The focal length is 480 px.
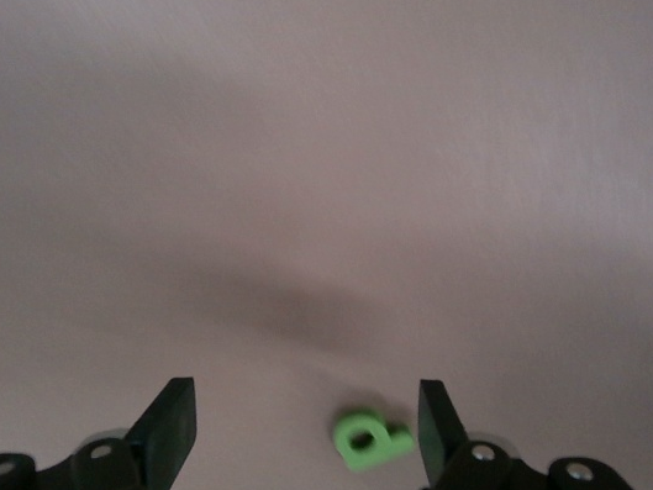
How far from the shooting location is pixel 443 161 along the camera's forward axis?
189mm

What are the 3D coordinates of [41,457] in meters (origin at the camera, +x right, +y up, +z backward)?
(-0.135, -0.101, -0.230)

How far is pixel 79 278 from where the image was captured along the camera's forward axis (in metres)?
0.21

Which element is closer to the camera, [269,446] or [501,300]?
[501,300]

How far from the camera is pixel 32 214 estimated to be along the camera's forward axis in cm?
20.3

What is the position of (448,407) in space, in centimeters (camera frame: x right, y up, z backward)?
(3.4, -4.6, -13.5)

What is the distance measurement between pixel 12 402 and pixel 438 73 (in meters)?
0.24

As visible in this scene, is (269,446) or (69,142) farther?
(269,446)

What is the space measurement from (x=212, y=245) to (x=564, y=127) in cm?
14.9

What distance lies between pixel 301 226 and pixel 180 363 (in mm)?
83

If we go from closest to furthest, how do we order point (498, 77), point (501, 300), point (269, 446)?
point (498, 77) → point (501, 300) → point (269, 446)

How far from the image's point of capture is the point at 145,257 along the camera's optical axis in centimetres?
20.5

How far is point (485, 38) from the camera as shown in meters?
0.18

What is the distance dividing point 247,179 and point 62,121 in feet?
0.26

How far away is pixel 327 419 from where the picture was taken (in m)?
0.22

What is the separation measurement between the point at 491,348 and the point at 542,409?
3.8 centimetres

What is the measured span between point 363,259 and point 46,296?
0.458 ft

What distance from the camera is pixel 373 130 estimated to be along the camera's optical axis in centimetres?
18.7

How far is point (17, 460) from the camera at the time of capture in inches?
4.23

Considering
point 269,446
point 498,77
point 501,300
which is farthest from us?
point 269,446

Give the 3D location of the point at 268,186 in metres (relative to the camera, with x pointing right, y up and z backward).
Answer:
(-0.023, 0.024, -0.195)

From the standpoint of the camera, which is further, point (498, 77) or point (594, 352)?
point (594, 352)

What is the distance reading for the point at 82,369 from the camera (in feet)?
0.72
